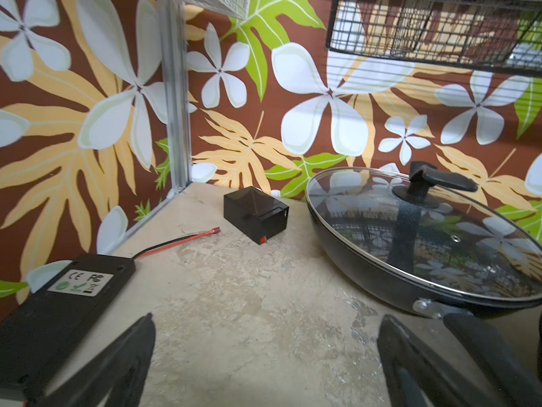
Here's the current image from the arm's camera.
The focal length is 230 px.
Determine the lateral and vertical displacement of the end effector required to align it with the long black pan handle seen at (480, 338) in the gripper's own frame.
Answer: 6.1 inches to the right, 2.9 inches down
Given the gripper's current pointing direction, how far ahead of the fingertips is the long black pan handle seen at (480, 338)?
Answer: approximately 1.7 inches
